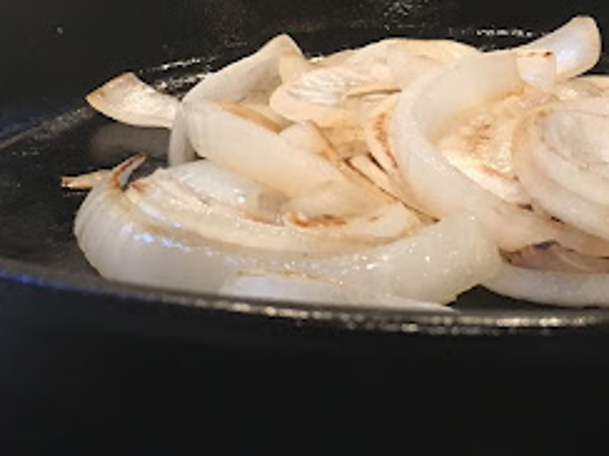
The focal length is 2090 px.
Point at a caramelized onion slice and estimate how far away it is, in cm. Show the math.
Position in the image: (218, 262)
Opposite edges: (78, 242), (497, 267)
Span in pixels = √((497 - 78)² + (267 - 242)²) = 420 px
Physical span ≈ 7.5 cm
Depth = focal length · physical span / span in pixels = 2090 · 7.5 / 420 = 37.3 cm
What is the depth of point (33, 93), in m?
0.485
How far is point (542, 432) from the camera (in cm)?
28.4
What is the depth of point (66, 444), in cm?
29.8
